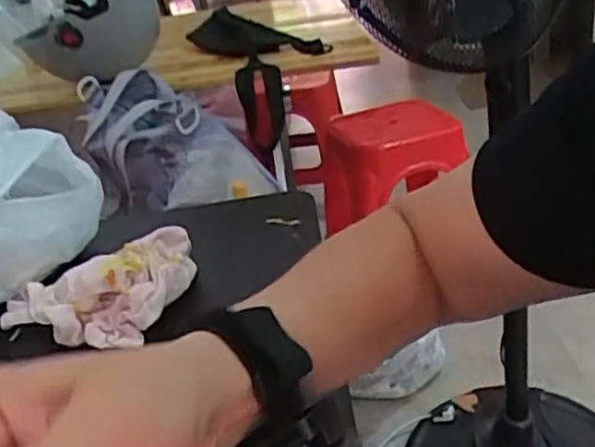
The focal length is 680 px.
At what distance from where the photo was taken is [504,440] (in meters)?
1.240

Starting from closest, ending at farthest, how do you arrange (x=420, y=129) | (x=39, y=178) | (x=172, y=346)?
(x=172, y=346), (x=39, y=178), (x=420, y=129)

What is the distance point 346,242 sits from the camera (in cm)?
38.2

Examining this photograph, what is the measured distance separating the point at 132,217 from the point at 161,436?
32.81 inches

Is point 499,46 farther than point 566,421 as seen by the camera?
No

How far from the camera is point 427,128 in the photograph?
167.0 cm

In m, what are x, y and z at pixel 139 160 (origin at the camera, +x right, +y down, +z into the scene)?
(-0.229, -0.092, 1.006)

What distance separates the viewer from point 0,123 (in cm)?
65.0

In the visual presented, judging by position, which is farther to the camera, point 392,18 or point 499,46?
point 392,18

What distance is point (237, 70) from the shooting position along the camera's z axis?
1352mm

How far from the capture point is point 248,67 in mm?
1329

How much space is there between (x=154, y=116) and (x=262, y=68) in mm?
337

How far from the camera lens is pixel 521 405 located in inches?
48.61

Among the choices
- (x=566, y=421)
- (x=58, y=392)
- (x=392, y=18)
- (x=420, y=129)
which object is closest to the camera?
(x=58, y=392)

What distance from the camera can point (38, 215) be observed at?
0.628m

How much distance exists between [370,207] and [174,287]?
115.6 centimetres

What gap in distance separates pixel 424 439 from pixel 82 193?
98.7 cm

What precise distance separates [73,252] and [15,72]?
865 millimetres

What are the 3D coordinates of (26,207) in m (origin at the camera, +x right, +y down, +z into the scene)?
(-0.240, -0.014, 0.619)

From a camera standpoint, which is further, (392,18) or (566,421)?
(566,421)

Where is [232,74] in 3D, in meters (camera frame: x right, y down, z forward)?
(-0.129, -0.295, 1.362)

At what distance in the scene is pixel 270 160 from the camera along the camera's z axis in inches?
50.17

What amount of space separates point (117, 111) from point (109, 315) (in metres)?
0.690
